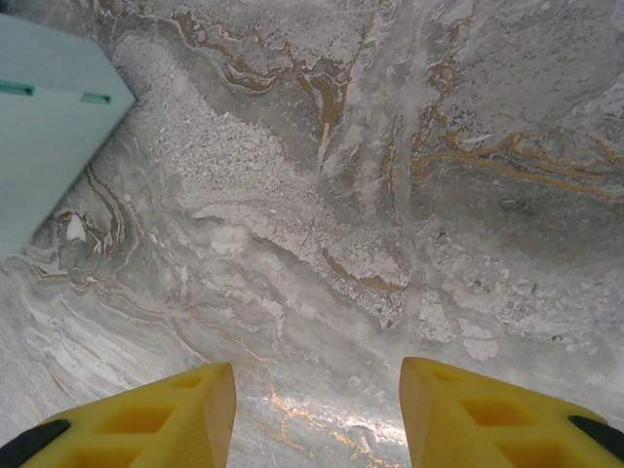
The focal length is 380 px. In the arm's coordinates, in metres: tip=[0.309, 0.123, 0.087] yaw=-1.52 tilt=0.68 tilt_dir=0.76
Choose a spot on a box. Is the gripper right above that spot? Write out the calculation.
Box: pixel (39, 128)
Spot straight below the gripper: (398, 326)
Gap right in the image ≈ -0.154 m
Gap up in the image ≈ 0.094 m
Image right, in the arm's axes = (cos(yaw), sin(yaw)) = (cos(-1.52), sin(-1.52)) = (0.051, -0.999)
Image up, in the arm's axes = (-sin(yaw), cos(yaw)) = (0.999, 0.051)
Move = gap right * image right + gap up * image up = -0.154 * (0.051, -0.999) + 0.094 * (0.999, 0.051) = (0.086, 0.159) m
Target = tip + move = (0.309, 0.123) + (0.086, 0.159) = (0.395, 0.282) m
Length of the move = sqrt(0.086^2 + 0.159^2) = 0.181 m
Lined up (within 0.02 m)? 0.181 >= 0.02, so no
